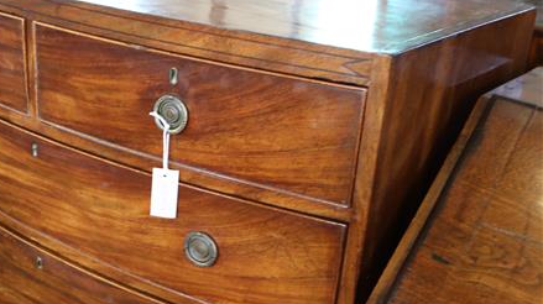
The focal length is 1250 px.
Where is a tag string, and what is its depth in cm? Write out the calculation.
Pixel: (166, 135)
Endpoints: (156, 110), (166, 168)
Apparent size = √((166 - 156)² + (168 - 110)²) = 59 px
Physical size ≈ 6.9 cm
Distance = focal length · physical size / apparent size = 1250 · 6.9 / 59 = 146.2 cm
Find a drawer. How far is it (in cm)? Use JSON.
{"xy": [121, 221], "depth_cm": 156.8}
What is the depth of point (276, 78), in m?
1.36
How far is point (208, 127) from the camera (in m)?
1.43
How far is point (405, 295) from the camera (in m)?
1.38
